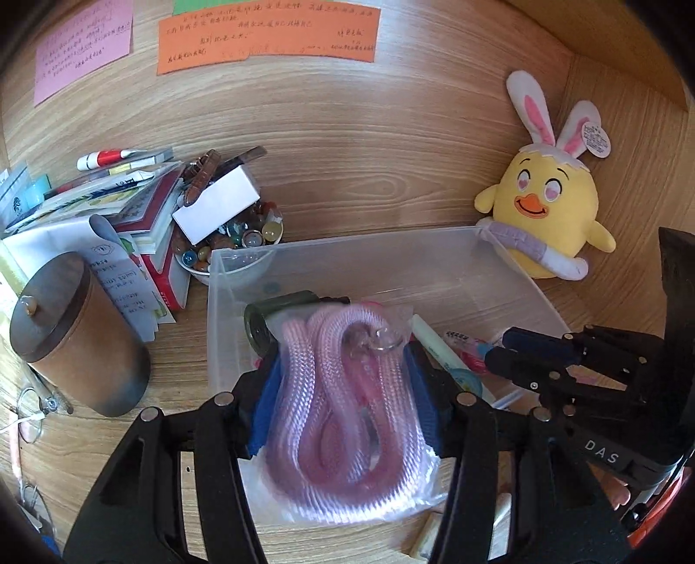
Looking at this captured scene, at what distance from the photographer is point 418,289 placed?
0.913ft

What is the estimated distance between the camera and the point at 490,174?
13.08 inches

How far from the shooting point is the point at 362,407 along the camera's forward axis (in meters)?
0.091

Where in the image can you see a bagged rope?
[348, 412]

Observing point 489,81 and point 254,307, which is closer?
point 254,307

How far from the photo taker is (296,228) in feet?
1.028

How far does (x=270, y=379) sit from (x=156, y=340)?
192 millimetres

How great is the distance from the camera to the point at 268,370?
0.092 metres

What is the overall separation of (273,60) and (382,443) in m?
0.286

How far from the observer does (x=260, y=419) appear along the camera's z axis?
0.074m

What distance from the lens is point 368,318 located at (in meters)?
0.113

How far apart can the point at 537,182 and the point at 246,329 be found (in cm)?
34.3

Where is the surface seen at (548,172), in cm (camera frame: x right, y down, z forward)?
(23.8, -12.7, 22.9)

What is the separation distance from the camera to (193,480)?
12.7 cm

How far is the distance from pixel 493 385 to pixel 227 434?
0.726 feet

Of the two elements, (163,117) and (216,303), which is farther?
(163,117)

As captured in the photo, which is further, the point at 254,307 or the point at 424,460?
the point at 254,307

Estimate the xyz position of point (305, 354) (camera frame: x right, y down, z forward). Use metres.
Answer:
(-0.015, 0.027, 0.095)
